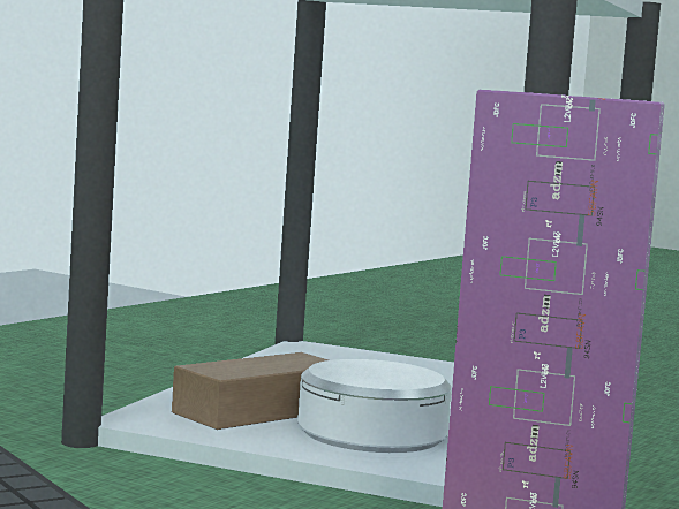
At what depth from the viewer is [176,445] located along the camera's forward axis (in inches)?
29.42

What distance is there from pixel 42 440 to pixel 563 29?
0.360m

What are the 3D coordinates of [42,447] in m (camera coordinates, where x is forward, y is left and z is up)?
(0.753, 0.161, -0.105)

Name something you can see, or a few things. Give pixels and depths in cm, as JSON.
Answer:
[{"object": "can", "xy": [374, 405], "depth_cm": 74.5}, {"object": "block", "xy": [240, 389], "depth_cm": 78.1}, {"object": "box", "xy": [551, 326], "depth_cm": 55.0}]

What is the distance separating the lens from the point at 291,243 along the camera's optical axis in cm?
103.5

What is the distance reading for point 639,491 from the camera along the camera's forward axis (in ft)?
2.472

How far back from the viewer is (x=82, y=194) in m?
0.740

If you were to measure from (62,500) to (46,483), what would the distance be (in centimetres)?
3.6

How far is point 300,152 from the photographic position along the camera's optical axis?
3.365ft

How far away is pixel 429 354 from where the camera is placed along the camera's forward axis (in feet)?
3.579

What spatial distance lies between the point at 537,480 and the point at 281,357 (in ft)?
1.017

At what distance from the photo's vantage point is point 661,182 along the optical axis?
6.514 ft

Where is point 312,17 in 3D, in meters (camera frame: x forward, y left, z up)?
(1.013, 0.019, 0.173)

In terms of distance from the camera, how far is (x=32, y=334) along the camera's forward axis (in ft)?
3.461
